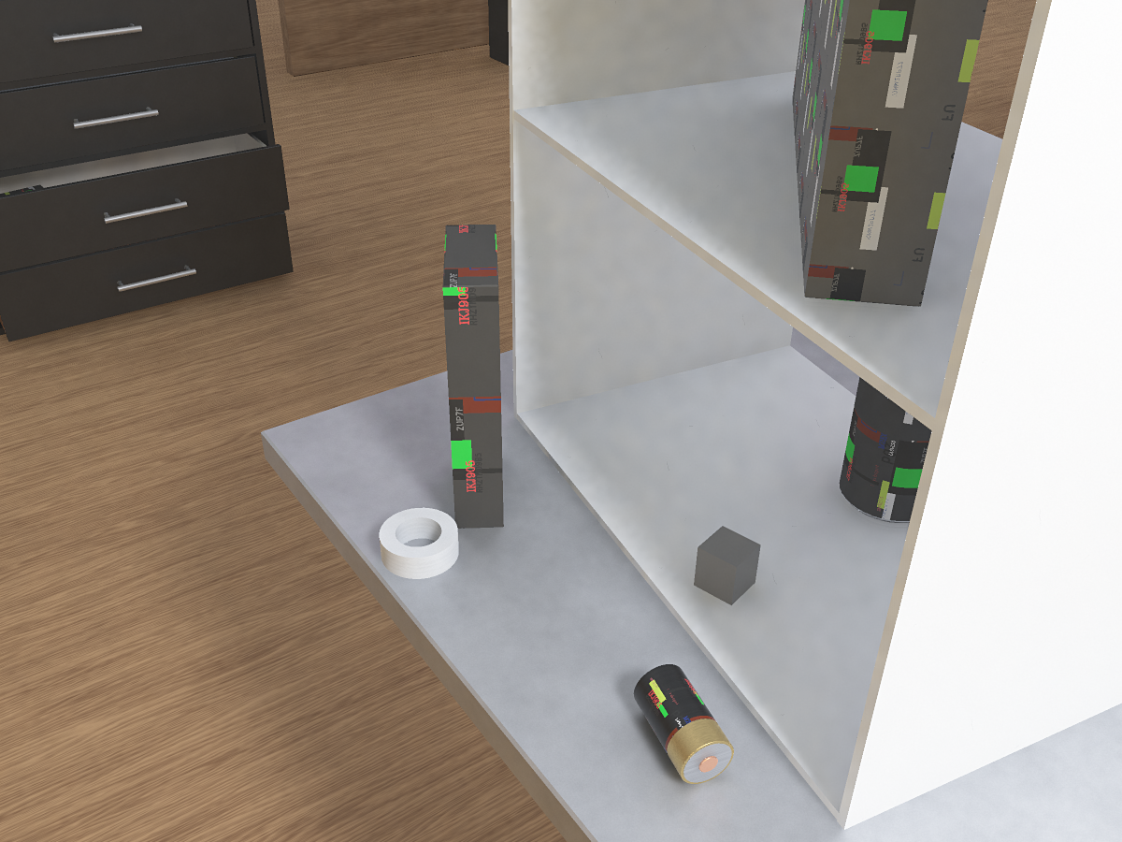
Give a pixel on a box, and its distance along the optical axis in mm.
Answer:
(474,373), 717 mm

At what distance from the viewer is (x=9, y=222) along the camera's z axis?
2035mm

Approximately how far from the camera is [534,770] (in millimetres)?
616

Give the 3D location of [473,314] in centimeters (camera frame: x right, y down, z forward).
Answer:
(-5.6, -6.7, 69.3)

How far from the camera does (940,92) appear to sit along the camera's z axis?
1.538 feet

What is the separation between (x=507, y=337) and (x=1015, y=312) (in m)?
1.849

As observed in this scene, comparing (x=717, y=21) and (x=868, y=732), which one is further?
(x=717, y=21)

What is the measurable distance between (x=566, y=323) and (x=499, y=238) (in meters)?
1.813

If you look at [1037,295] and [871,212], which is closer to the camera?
[1037,295]

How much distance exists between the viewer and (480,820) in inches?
50.50

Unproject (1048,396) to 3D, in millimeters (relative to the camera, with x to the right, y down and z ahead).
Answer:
(206, -10, 460)

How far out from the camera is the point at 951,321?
513 mm

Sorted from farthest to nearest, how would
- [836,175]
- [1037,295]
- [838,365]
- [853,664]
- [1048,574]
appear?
[838,365] > [853,664] > [1048,574] > [836,175] > [1037,295]

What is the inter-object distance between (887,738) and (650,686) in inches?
5.39

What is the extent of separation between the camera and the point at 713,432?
2.904 feet

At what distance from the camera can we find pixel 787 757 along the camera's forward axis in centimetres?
62.2

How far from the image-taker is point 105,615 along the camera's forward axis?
1559mm

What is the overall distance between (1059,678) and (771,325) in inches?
17.71
